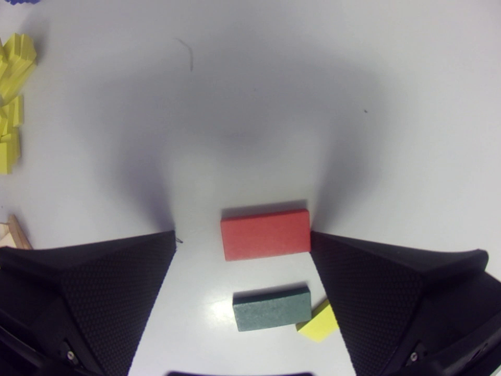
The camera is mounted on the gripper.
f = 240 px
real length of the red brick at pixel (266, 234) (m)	0.040
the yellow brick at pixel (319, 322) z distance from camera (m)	0.112
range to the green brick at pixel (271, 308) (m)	0.110
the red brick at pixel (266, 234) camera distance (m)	0.105
